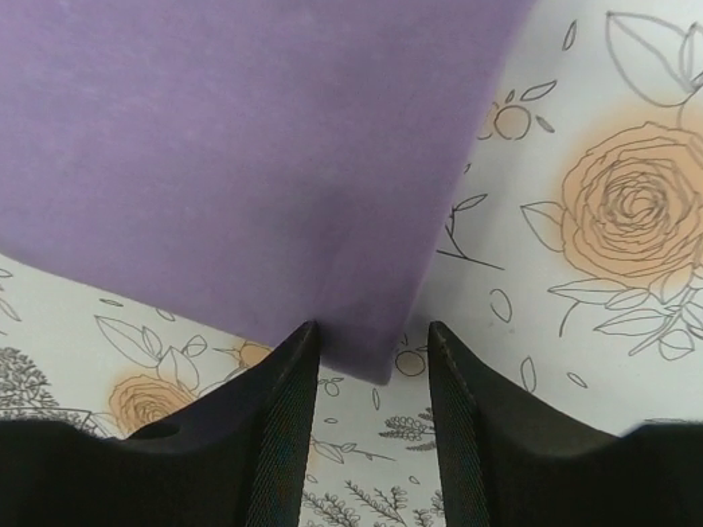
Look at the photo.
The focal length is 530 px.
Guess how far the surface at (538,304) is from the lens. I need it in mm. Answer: About 141mm
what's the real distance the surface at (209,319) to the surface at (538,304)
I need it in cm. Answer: About 9.6cm
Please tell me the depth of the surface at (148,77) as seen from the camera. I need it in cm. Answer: About 13.0cm
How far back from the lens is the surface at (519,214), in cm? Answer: About 13.2cm
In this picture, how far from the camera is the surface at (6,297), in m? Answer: About 0.185m
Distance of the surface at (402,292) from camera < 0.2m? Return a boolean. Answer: True
